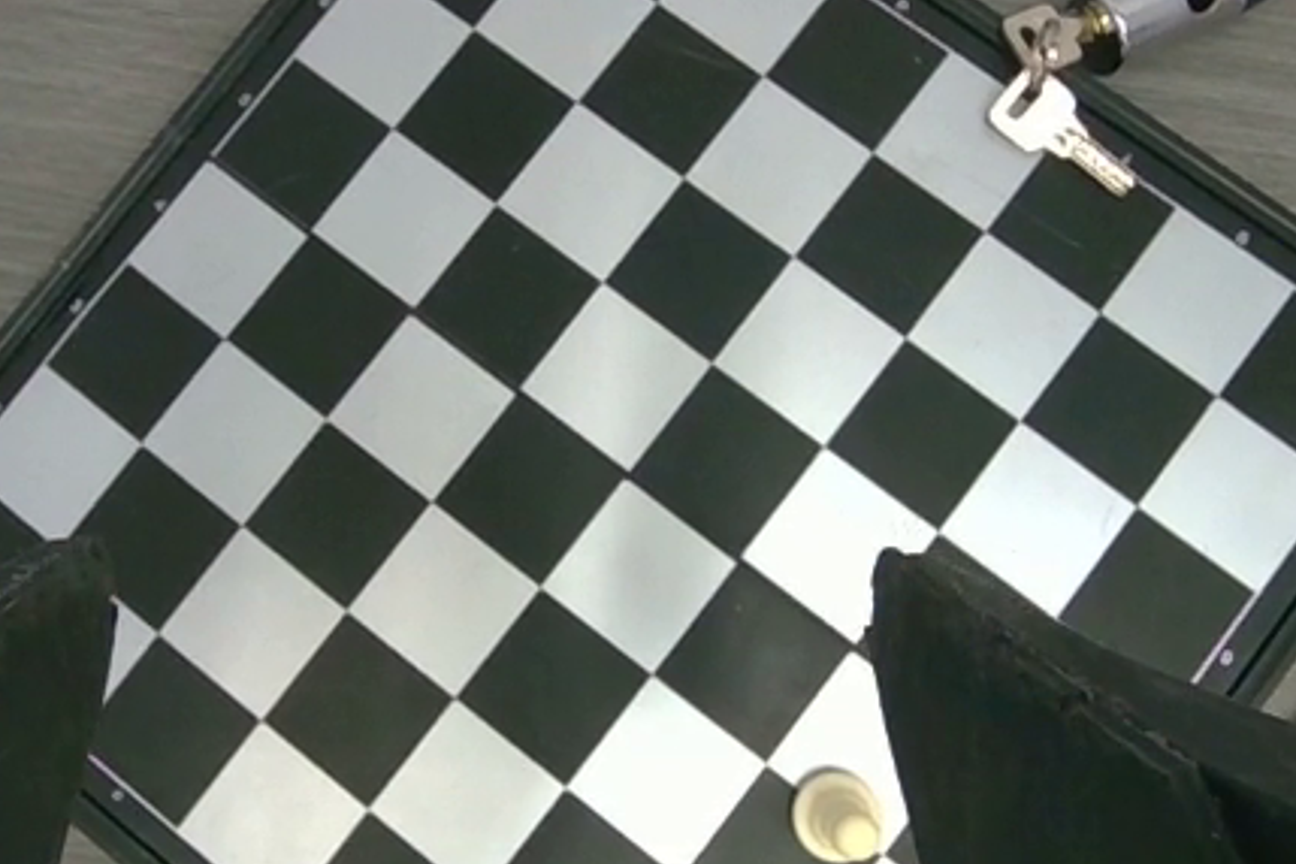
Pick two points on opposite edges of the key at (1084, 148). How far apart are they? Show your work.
True size ≈ 4.0 cm
Opposite edges: (1006, 90), (1132, 184)
Size in pixels = sqrt((1132 - 1006)^2 + (184 - 90)^2) = 157 px
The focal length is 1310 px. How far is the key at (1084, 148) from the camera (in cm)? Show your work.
Distance = focal length * true size / size in pixels = 1310 * 4.0 / 157 = 33.4 cm
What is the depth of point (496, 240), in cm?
34.7
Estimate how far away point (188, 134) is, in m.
0.358
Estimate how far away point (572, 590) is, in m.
0.332
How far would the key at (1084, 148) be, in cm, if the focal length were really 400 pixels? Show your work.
Distance = focal length * true size / size in pixels = 400 * 4.0 / 157 = 10.2 cm
